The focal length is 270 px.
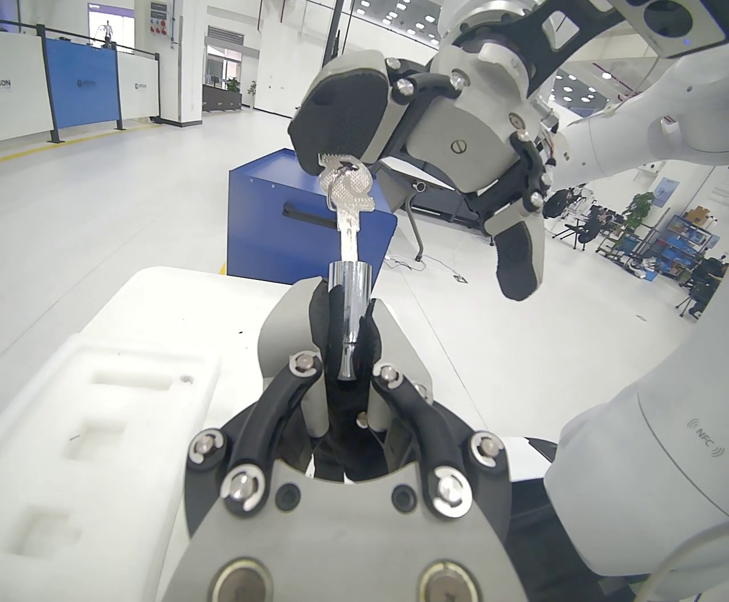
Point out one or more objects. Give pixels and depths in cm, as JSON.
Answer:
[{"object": "white foam tray", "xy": [102, 410], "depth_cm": 30.3}, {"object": "blue cabinet", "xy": [285, 222], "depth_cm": 66.3}, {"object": "silver key", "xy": [345, 197], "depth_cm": 13.6}]

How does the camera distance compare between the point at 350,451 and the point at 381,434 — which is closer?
the point at 381,434

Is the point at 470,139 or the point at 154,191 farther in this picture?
the point at 154,191

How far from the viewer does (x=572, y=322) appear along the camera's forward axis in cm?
259.7

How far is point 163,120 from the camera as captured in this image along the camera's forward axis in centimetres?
496.2

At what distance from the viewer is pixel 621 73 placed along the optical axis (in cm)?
453.5

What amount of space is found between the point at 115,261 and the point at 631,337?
4.579m

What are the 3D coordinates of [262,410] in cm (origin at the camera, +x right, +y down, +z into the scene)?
(-2.4, 2.9, 7.5)

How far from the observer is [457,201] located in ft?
14.447

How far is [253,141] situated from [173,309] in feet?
18.340

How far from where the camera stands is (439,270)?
2761mm

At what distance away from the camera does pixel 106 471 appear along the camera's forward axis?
255 millimetres

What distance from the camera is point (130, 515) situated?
0.756 ft

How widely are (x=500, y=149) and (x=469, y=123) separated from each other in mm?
21

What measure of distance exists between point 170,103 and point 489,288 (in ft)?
20.493

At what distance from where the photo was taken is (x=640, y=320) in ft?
10.626

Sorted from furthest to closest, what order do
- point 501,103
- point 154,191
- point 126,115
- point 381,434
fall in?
point 126,115
point 154,191
point 501,103
point 381,434

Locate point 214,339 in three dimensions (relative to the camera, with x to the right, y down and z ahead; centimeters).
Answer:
(-23.9, 6.0, 48.3)
